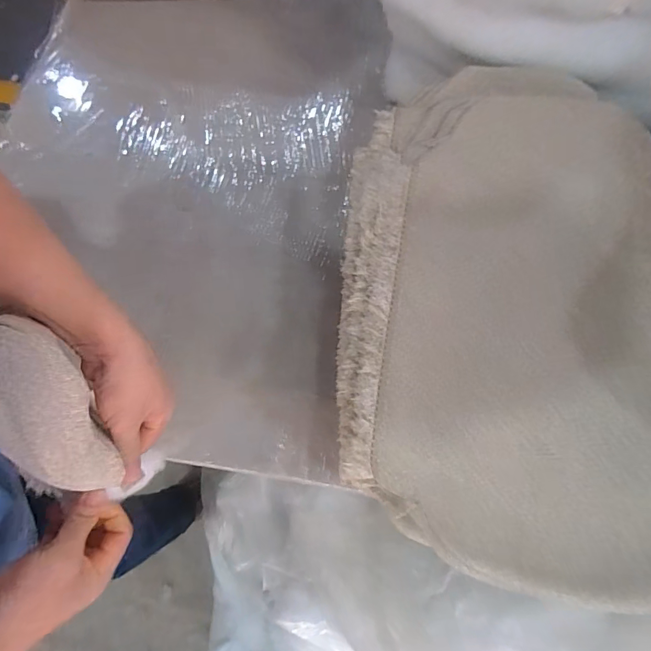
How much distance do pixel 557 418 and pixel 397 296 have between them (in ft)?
0.569

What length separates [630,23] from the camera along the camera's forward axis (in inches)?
15.80

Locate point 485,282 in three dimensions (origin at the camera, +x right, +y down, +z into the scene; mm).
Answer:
(158, -46, 412)

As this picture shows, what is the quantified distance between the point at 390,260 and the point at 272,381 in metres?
0.213

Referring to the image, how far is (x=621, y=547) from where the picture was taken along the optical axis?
339 mm

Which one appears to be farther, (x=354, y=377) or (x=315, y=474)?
(x=315, y=474)

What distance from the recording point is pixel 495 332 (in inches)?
15.87

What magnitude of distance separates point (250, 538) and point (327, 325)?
38.8 centimetres

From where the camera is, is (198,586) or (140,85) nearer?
(140,85)

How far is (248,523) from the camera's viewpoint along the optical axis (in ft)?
2.206

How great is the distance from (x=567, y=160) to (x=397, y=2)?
10.58 inches

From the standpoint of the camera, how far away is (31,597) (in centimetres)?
32.2

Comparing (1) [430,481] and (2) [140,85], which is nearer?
(1) [430,481]

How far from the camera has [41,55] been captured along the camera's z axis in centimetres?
63.5

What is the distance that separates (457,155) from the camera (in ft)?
1.407

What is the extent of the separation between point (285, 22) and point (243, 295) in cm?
53.0

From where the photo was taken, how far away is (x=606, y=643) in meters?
0.438

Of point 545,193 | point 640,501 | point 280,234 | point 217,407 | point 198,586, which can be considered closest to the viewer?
point 640,501

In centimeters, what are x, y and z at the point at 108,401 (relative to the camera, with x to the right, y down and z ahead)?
(-18.9, 6.4, 34.2)

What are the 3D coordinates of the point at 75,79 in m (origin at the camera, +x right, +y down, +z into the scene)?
(-0.446, -0.437, 0.647)

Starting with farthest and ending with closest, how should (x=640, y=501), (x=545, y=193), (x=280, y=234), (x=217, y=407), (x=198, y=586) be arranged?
1. (x=198, y=586)
2. (x=280, y=234)
3. (x=217, y=407)
4. (x=545, y=193)
5. (x=640, y=501)

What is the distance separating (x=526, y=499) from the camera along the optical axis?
1.154 ft

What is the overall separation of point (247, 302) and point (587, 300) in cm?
38.2
